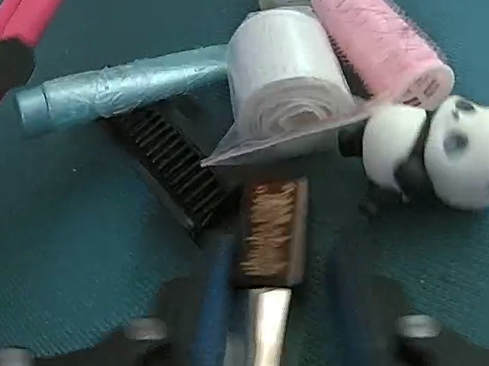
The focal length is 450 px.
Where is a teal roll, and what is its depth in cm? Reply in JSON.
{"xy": [128, 88], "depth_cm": 15.9}
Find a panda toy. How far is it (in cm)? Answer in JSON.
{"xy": [446, 154], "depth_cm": 11.3}
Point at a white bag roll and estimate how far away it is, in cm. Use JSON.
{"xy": [287, 69], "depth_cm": 13.5}
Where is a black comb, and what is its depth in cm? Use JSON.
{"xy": [171, 168], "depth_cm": 14.8}
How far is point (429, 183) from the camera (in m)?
0.12
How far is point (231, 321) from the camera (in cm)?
10.7
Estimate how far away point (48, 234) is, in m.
0.16
